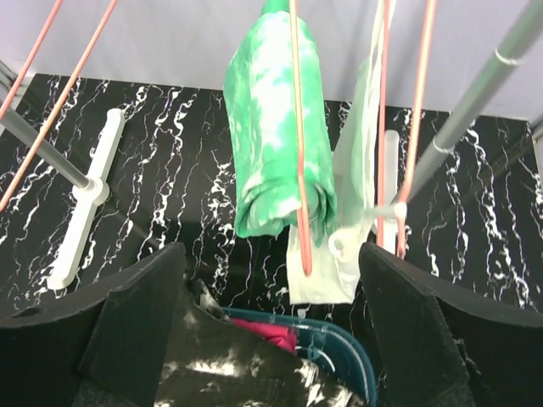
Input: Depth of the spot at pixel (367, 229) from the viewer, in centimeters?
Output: The depth is 33.3 cm.
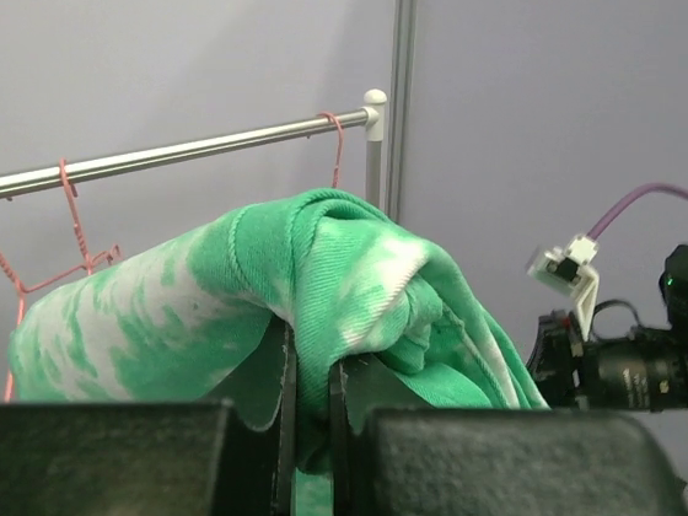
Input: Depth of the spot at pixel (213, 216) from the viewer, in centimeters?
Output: The depth is 82.5 cm.
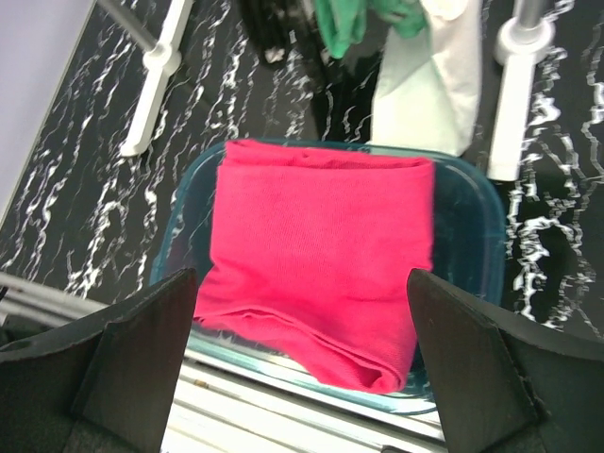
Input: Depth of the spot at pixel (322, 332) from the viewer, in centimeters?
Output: The depth is 34.2 cm.
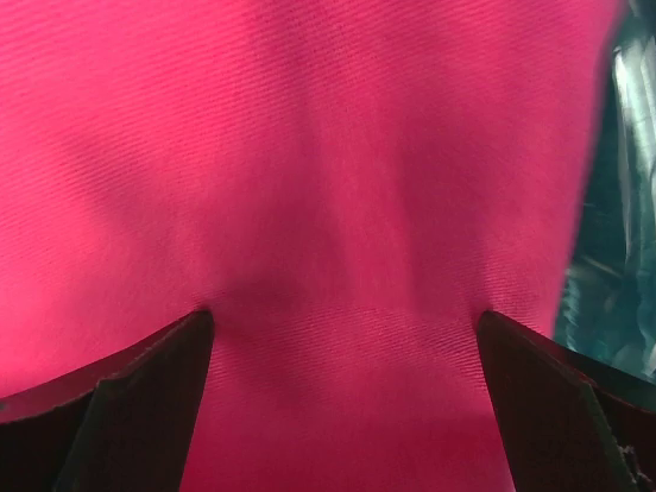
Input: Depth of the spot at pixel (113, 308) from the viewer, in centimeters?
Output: The depth is 14.6 cm.
